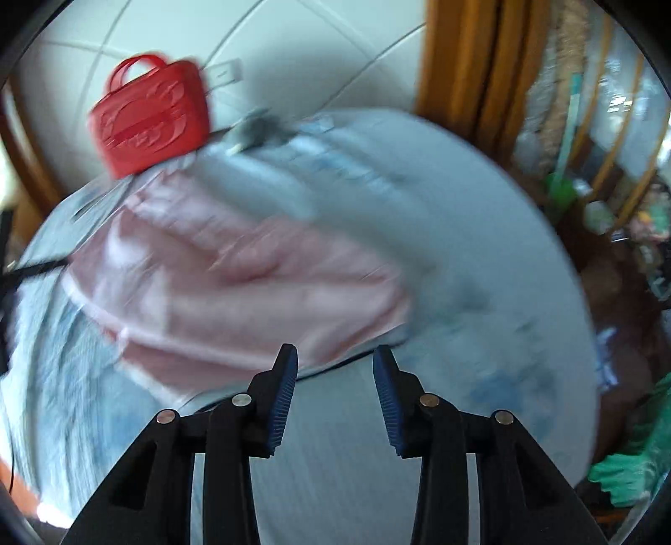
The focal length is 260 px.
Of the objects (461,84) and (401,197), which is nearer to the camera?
(401,197)

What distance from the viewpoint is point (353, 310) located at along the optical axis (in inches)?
10.83

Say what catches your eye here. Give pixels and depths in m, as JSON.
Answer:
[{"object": "pink garment", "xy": [234, 285], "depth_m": 0.292}, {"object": "sheet", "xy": [482, 293], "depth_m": 0.289}]

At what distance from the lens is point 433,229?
343 mm

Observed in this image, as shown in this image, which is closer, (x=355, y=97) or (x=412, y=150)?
(x=412, y=150)

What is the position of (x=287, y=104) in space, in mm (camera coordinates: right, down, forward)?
(-155, -617, 729)

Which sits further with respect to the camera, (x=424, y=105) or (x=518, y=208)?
(x=424, y=105)

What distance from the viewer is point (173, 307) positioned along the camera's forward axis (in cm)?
27.3

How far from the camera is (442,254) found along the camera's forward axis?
0.319 meters

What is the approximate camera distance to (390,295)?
0.281 metres

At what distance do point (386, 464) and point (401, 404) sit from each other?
173 mm

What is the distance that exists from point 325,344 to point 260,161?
14.35 inches

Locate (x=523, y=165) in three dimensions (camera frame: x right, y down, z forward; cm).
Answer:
(88.7, -55.0, 86.7)

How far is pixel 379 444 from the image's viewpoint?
0.667 feet

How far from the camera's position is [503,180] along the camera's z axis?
1.411 ft

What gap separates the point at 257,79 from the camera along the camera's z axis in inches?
24.35

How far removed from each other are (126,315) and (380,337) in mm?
322

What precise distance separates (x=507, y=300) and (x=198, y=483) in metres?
0.415
